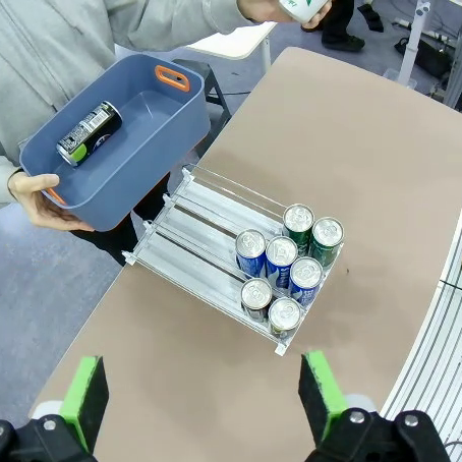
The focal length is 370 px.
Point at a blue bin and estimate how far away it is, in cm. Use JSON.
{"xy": [158, 96], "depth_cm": 62.0}
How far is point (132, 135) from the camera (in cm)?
59.9
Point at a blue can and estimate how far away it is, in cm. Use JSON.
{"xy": [250, 241], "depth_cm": 59.2}
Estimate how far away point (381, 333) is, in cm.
62.7
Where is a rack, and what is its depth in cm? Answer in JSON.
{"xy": [185, 246], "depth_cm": 75.7}
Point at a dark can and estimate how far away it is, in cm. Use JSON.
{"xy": [104, 121], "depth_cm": 55.8}
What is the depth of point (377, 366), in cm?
60.5
